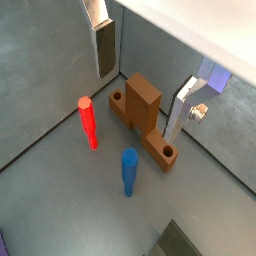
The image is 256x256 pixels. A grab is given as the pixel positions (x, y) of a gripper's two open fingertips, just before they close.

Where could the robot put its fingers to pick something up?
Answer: [[114, 169], [143, 171]]

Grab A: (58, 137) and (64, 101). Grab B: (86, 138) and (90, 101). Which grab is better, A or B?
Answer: B

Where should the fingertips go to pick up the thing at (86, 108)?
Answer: [[75, 122], [99, 114]]

